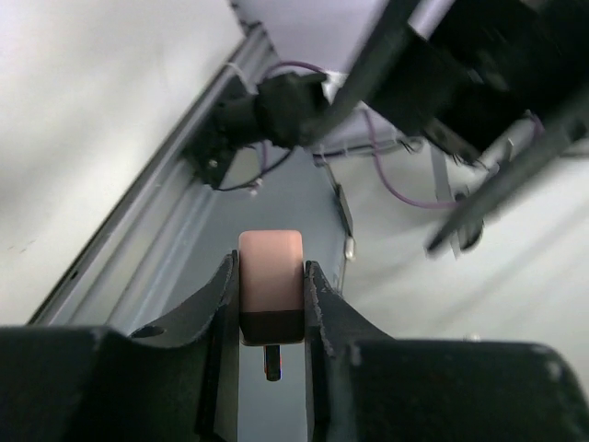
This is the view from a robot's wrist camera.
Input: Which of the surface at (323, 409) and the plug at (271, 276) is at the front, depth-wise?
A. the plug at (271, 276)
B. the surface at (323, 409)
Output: B
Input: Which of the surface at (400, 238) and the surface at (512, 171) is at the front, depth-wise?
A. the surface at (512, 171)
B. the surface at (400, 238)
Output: A
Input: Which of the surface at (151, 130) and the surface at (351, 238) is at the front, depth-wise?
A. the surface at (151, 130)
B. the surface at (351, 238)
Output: A
